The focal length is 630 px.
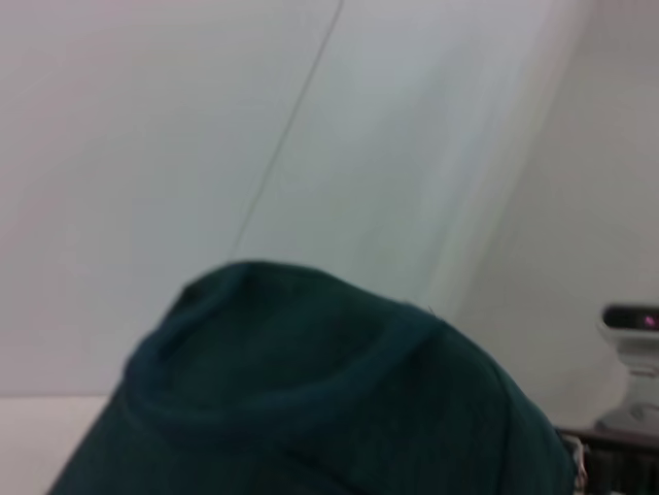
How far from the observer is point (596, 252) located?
142.3 centimetres

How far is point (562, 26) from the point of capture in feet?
4.44

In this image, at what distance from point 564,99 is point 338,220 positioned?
916 mm

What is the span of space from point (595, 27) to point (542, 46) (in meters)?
0.33

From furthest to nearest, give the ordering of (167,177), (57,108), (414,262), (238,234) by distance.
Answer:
1. (414,262)
2. (238,234)
3. (167,177)
4. (57,108)

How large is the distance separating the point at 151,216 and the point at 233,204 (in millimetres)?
107

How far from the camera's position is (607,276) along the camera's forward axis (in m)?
1.41

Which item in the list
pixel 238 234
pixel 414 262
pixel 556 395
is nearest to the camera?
pixel 238 234

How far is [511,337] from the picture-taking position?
1440 mm

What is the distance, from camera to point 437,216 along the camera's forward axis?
3.789ft

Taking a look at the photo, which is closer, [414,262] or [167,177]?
[167,177]

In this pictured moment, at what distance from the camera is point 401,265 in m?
1.09

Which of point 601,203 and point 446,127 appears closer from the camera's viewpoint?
point 446,127

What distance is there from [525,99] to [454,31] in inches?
18.25

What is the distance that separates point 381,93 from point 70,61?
1.500 feet

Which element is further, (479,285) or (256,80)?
(479,285)

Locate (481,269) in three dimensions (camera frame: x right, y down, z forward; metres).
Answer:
(0.374, 0.046, 1.486)

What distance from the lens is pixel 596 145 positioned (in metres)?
1.46

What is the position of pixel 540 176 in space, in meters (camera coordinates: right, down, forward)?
(0.510, -0.173, 1.484)

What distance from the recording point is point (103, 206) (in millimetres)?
508

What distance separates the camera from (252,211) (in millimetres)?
674

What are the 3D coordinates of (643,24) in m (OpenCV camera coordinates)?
(0.754, -0.533, 1.489)

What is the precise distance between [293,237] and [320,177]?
0.08 meters
